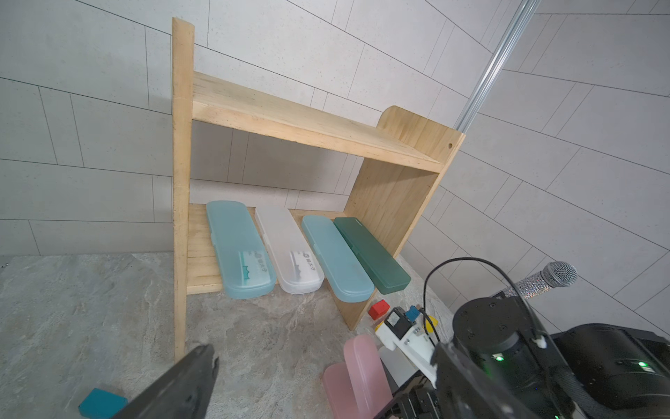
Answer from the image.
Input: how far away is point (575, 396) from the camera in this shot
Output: 19.1 cm
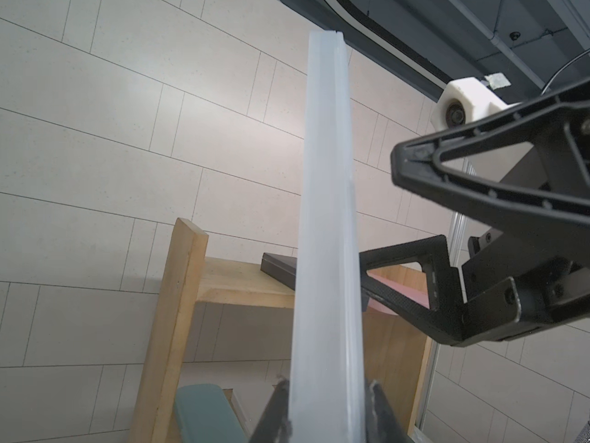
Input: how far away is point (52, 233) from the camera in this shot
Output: 55.1 cm
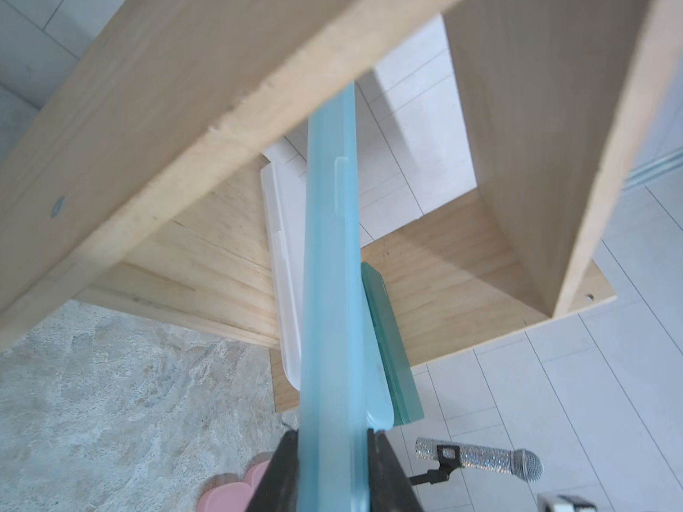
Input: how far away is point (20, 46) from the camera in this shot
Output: 31.6 cm
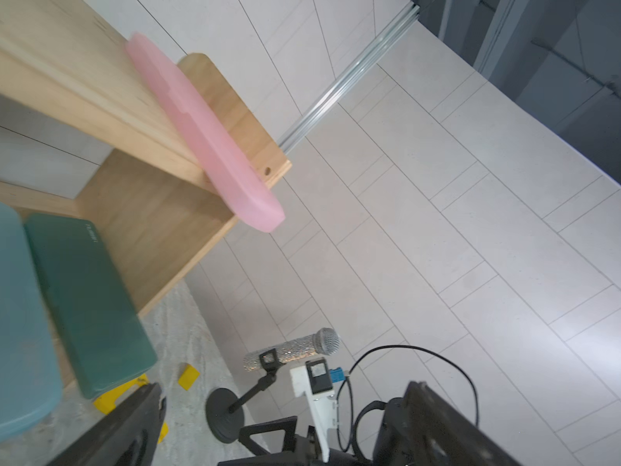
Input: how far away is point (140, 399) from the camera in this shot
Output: 7.5 cm
